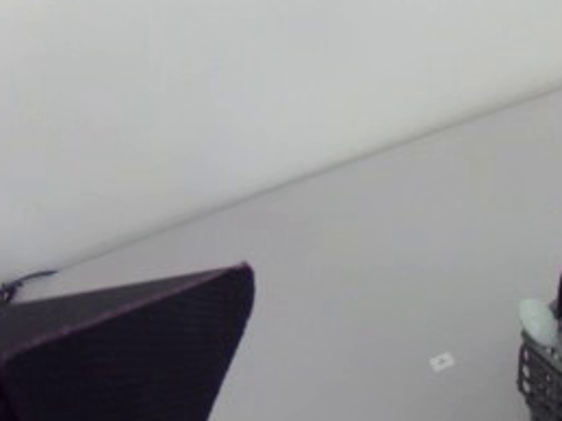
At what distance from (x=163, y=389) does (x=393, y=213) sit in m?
0.514

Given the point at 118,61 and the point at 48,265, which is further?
the point at 48,265

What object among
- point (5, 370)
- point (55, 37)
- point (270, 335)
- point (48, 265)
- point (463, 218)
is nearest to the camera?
point (5, 370)

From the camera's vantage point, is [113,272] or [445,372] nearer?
[445,372]

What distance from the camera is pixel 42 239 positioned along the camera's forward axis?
0.717m

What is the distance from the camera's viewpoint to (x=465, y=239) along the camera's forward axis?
48.9 cm

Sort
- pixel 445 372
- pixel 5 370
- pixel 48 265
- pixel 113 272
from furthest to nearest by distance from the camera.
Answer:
1. pixel 48 265
2. pixel 113 272
3. pixel 445 372
4. pixel 5 370

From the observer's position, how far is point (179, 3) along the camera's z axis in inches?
22.58

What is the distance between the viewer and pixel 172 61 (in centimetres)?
61.1

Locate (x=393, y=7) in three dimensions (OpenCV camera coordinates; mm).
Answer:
(142, -271, 603)

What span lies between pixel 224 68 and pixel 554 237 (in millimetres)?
450

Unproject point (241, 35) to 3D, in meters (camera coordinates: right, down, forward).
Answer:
(-0.057, -0.220, 0.604)

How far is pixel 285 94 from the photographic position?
0.652 m

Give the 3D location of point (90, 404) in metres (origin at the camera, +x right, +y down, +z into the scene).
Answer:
(-0.028, 0.026, 0.061)

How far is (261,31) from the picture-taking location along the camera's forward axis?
0.604 meters

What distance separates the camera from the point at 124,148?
2.174 feet

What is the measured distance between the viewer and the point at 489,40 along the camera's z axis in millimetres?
639

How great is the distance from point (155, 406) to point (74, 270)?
2.348ft

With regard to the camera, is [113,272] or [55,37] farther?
[113,272]

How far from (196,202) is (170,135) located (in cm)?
11.0

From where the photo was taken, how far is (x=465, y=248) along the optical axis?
477 millimetres

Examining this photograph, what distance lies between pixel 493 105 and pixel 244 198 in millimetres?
406

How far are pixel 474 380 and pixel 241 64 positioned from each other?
0.469 meters
